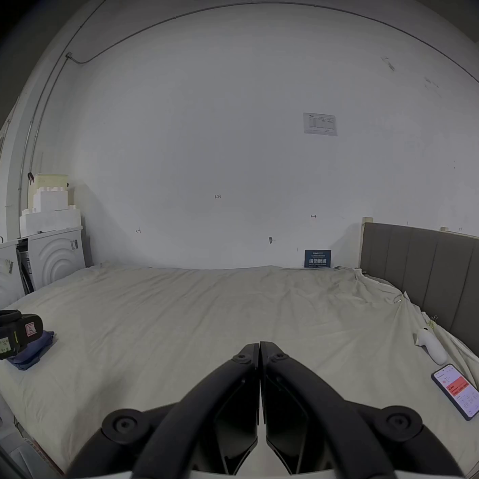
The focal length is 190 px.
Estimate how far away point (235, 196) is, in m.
1.16
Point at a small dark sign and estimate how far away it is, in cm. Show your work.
Pixel: (313, 257)
Endpoints: (304, 258), (330, 259)
Size in the image = √((330 - 304)² + (259 - 258)²) = 26 px
Physical size ≈ 17.6 cm
Distance from the camera = focal length · physical size / size in the image = 190 · 17.6 / 26 = 128.6 cm
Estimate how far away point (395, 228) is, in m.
0.72
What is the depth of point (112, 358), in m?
0.35
